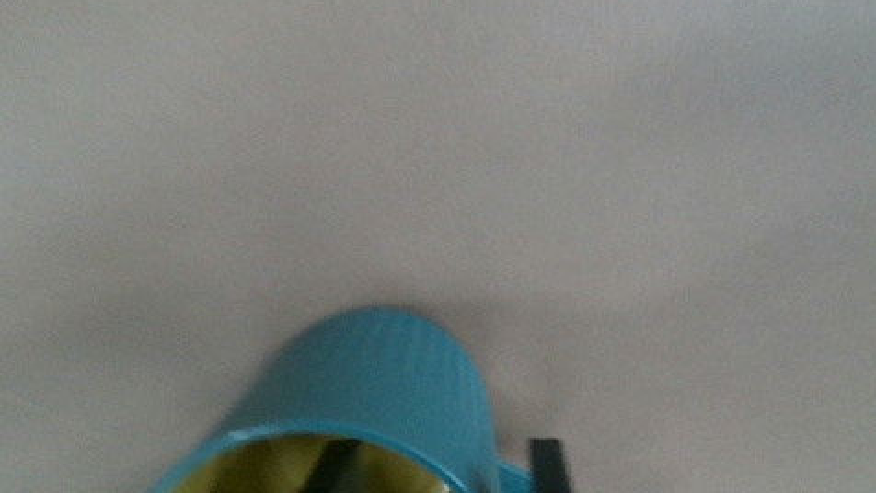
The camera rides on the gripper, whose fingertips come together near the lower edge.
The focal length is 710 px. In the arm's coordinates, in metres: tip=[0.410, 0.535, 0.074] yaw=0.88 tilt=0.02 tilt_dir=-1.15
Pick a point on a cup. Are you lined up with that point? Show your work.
Cup: at (378, 368)
Spot straight below the gripper: (457, 369)
Offset right in the image: about -0.017 m
Offset up in the image: about 0.020 m
Image right, in the arm's axes = (cos(yaw), sin(yaw)) = (cos(0.88), sin(0.88)) = (0.637, 0.771)
Image up, in the arm's axes = (-sin(yaw), cos(yaw)) = (-0.771, 0.637)
Move = offset right * image right + offset up * image up = -0.017 * (0.637, 0.771) + 0.020 * (-0.771, 0.637) = (-0.026, 0.000) m
Target = tip + move = (0.410, 0.535) + (-0.026, 0.000) = (0.384, 0.535) m
Distance to move = sqrt((-0.026)^2 + 0.000^2) = 0.026 m
Lined up (within 0.02 m)? 0.026 >= 0.02, so no
